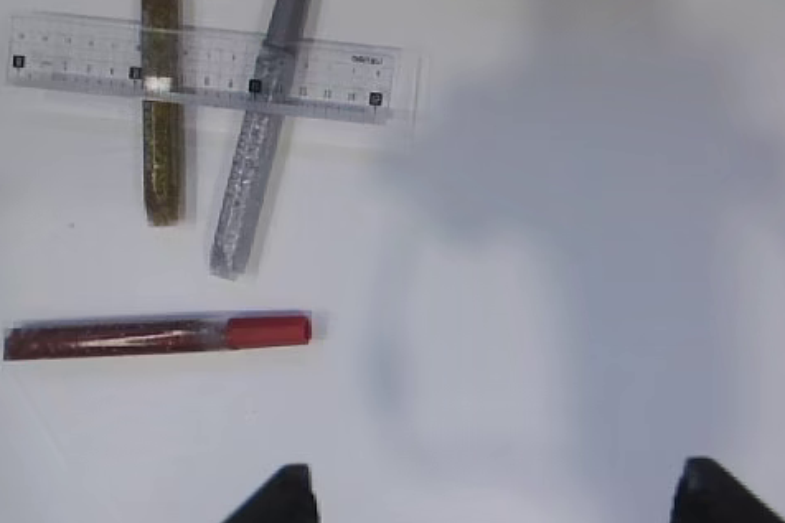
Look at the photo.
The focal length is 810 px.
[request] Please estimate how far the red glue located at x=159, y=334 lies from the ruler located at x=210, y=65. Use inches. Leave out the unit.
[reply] 4.6
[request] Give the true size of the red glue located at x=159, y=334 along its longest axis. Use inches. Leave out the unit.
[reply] 5.1
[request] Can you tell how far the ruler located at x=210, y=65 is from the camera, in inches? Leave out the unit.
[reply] 13.5
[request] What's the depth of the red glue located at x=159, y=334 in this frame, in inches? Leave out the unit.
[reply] 13.6
